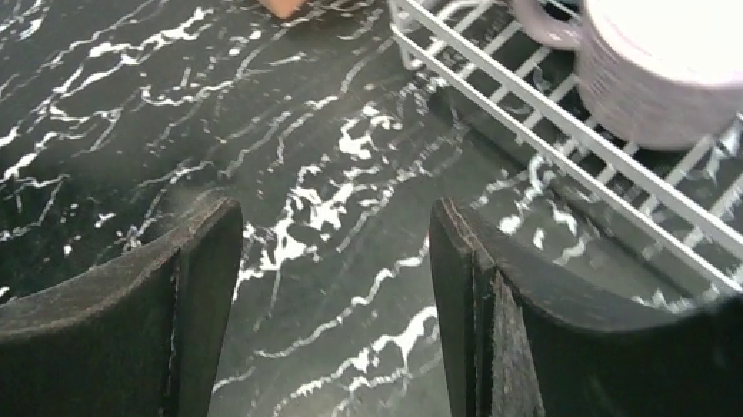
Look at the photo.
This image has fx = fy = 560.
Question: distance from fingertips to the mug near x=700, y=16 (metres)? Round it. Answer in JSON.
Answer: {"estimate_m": 0.20}

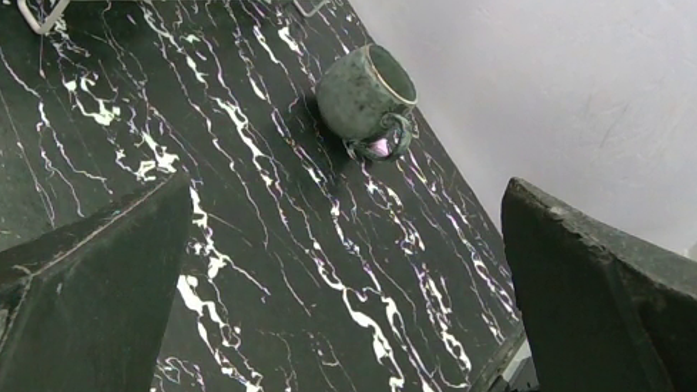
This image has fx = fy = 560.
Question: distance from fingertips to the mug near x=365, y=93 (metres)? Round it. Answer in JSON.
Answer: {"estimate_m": 0.41}

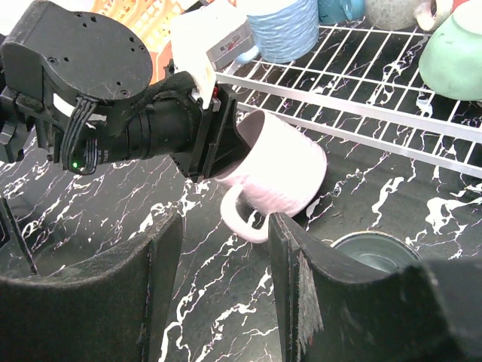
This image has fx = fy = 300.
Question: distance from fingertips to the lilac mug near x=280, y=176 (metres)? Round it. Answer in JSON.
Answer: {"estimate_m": 0.16}

